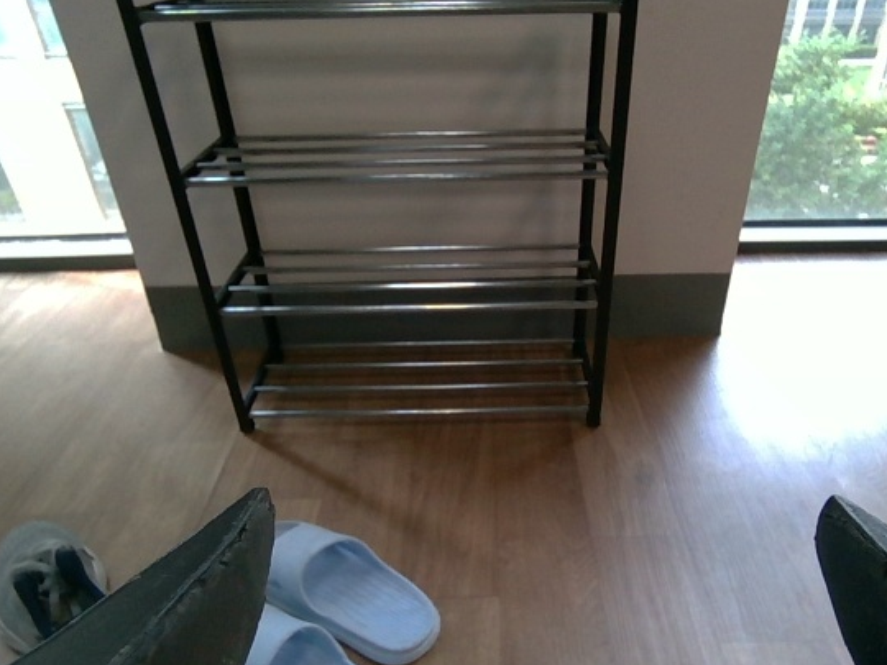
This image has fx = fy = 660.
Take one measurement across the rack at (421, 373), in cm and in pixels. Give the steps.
Physical size ≈ 49.3 cm
Edges: (173, 197), (620, 197)
Apparent size = 620 − 173 = 447 px
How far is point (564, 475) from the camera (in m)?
0.832
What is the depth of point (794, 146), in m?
1.325
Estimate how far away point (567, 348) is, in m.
1.078
